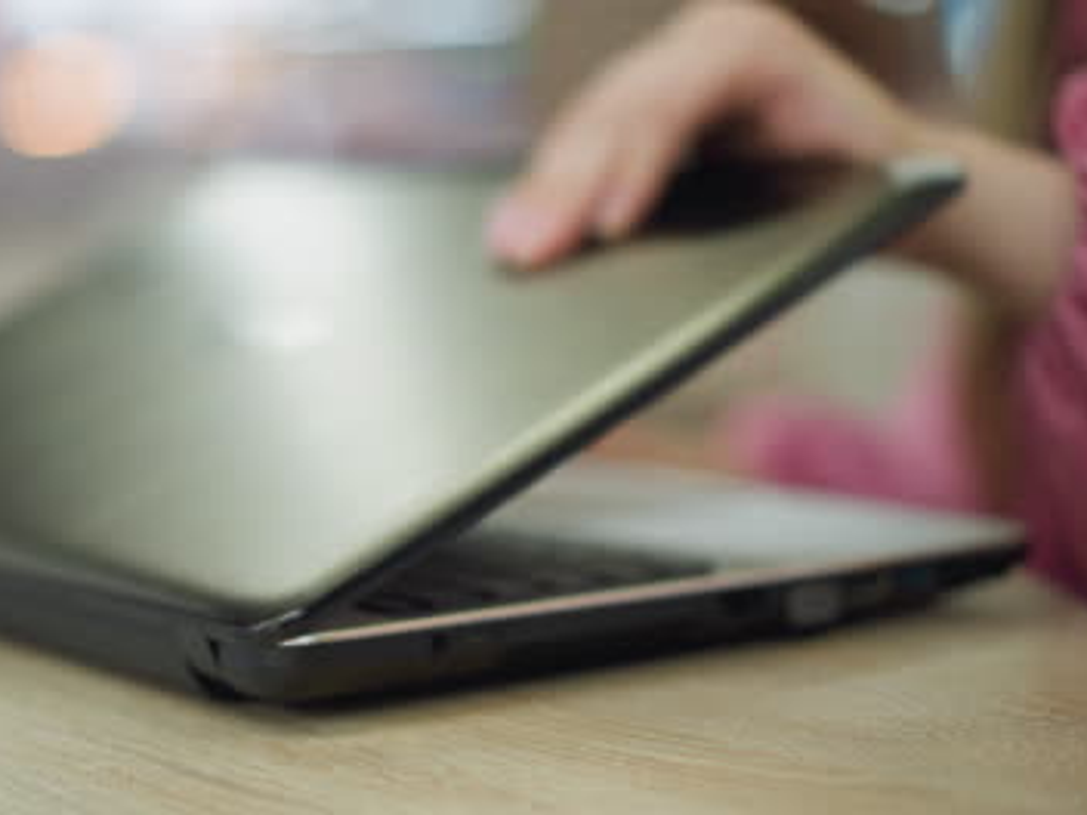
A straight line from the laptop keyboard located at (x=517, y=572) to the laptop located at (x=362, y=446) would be 0.060 m long.
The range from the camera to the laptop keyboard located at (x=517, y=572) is 0.633 m.
